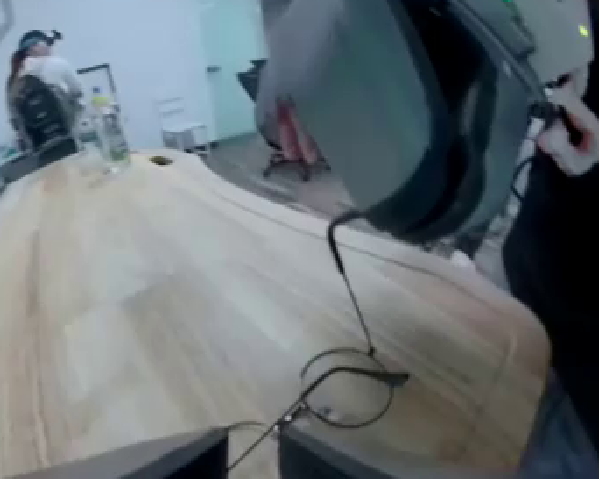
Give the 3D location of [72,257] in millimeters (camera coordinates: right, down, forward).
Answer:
(-271, 8, 251)

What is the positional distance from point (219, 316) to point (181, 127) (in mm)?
3353

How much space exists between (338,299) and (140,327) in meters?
0.157

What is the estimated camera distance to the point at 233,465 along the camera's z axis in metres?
0.099

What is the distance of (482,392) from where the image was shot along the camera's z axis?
13.7cm

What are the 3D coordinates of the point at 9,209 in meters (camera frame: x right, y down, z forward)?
(-0.707, -0.123, 0.439)

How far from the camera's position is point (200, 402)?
12.7 cm

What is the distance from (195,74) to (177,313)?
11.952 ft

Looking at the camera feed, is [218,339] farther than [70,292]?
No

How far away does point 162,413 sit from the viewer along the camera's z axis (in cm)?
11.8

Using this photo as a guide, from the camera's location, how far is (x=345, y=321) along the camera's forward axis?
0.184 meters

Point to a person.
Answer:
[46, 79]

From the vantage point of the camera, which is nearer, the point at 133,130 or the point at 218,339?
the point at 218,339

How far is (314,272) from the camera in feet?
0.747

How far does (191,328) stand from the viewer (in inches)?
6.81

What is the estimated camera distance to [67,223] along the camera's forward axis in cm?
32.8

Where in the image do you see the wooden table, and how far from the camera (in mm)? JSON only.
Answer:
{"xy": [72, 300], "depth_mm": 190}

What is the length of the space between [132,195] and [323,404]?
428 mm

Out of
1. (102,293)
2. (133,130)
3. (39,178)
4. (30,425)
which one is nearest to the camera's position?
(30,425)
